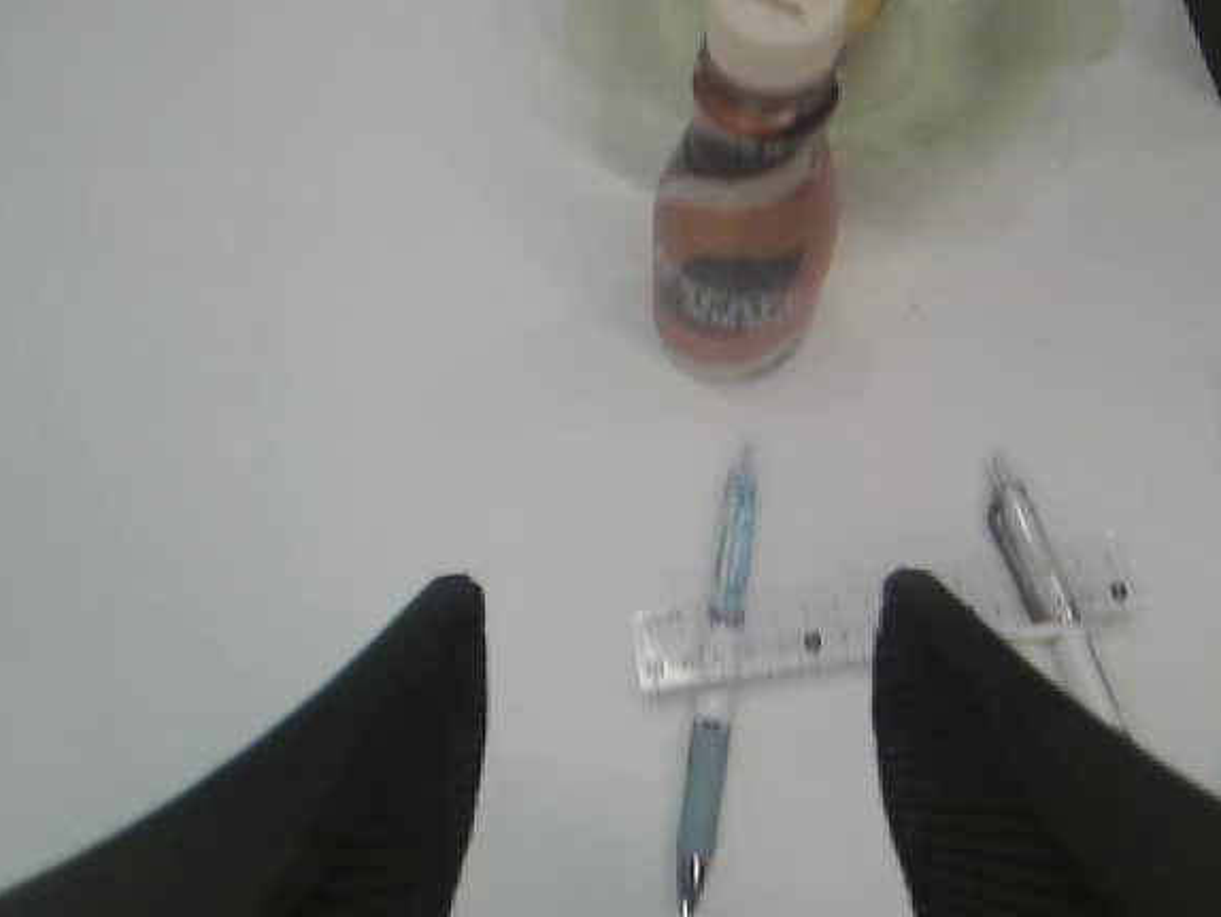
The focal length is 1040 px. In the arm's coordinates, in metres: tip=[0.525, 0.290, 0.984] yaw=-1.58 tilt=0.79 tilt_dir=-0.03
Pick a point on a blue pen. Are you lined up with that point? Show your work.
Blue pen: at (713, 715)
Going straight down, the gripper lands at: (649, 773)
Gap right in the picture ≈ 0.019 m
Gap up in the picture ≈ 0.016 m
Picture right, in the arm's axes = (cos(yaw), sin(yaw)) = (cos(-1.58), sin(-1.58)) = (-0.009, -1.000)
Picture up, in the arm's axes = (-sin(yaw), cos(yaw)) = (1.000, -0.009)
Move = gap right * picture right + gap up * picture up = 0.019 * (-0.009, -1.000) + 0.016 * (1.000, -0.009) = (0.016, -0.019) m
New position = tip + move = (0.525, 0.290) + (0.016, -0.019) = (0.541, 0.271) m
Distance to move = sqrt(0.016^2 + (-0.019)^2) = 0.025 m
Lined up (within 0.02 m)? 0.025 >= 0.02, so no
